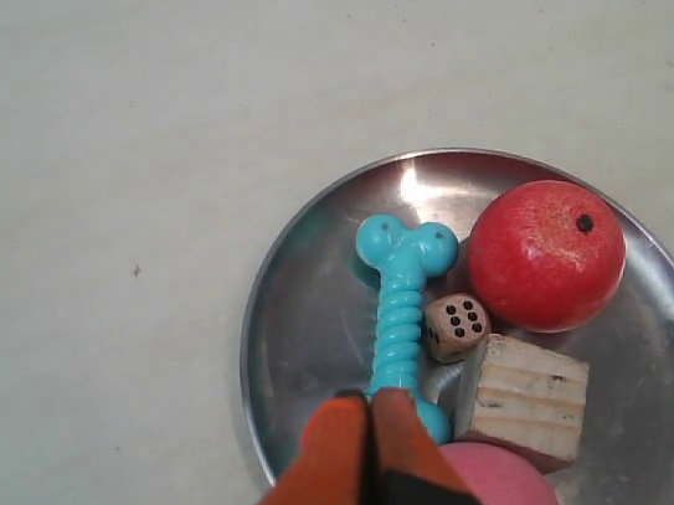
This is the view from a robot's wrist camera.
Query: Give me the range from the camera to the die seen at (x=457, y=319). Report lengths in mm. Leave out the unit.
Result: 317
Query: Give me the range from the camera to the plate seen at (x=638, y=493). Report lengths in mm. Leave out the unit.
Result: 312
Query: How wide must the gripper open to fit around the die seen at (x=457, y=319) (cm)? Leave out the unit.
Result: 3.6
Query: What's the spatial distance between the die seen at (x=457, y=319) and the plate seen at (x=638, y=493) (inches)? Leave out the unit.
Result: 4.9
